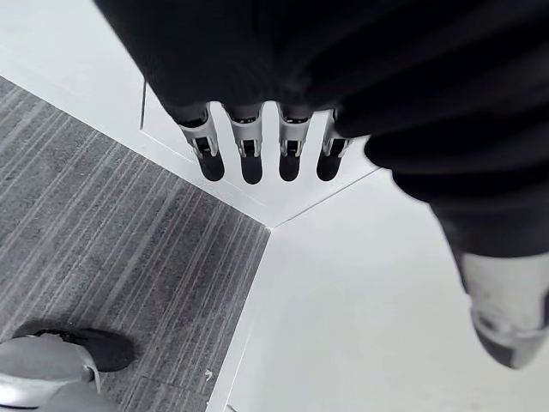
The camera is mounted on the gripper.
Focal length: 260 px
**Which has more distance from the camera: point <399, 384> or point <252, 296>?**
point <252, 296>

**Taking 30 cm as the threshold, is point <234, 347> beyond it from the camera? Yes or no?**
Yes.

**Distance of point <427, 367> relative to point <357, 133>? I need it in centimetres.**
24

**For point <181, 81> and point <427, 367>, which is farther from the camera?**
point <427, 367>

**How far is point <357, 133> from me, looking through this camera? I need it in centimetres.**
8

